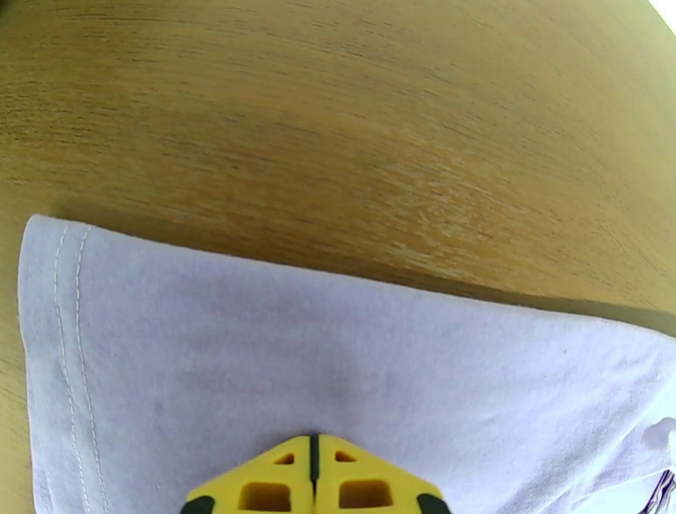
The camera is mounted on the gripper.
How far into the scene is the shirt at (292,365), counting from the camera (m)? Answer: 0.088 meters.
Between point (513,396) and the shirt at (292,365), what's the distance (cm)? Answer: 7.1 centimeters.
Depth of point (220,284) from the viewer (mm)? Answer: 84 millimeters.
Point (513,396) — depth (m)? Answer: 0.102 meters.
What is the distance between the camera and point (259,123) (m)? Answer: 0.089 meters.
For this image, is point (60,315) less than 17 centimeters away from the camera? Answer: Yes.
